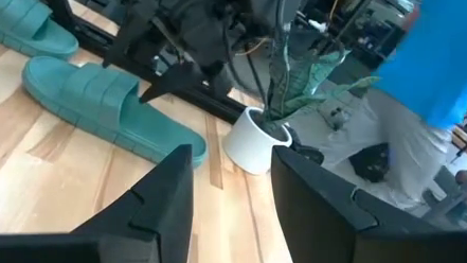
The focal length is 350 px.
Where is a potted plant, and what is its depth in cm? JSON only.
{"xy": [259, 132], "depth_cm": 54.9}
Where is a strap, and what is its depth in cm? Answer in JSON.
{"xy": [17, 12], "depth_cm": 47.4}
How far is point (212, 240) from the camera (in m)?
0.407
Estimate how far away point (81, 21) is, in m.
0.616
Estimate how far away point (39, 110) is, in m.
0.421
